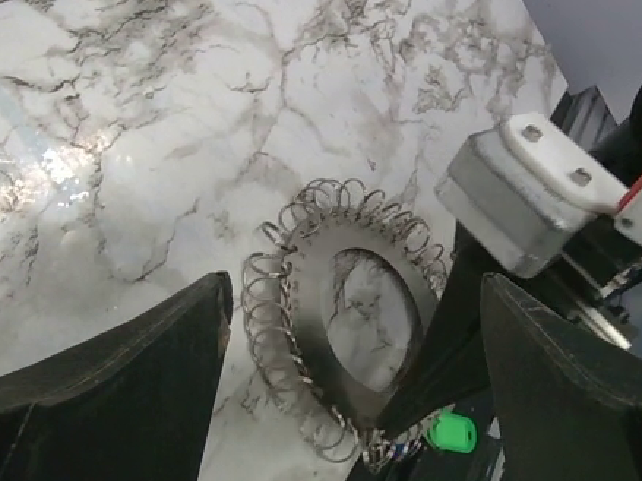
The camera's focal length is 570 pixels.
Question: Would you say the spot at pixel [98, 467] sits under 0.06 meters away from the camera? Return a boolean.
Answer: False

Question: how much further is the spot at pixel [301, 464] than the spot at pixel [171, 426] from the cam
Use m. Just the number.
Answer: 0.177

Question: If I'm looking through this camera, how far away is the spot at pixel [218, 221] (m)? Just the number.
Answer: 0.294

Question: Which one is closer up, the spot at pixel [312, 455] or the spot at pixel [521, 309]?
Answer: spot at pixel [521, 309]

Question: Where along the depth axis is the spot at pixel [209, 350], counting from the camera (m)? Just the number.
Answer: 0.134

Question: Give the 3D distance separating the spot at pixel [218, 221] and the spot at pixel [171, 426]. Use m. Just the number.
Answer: 0.189

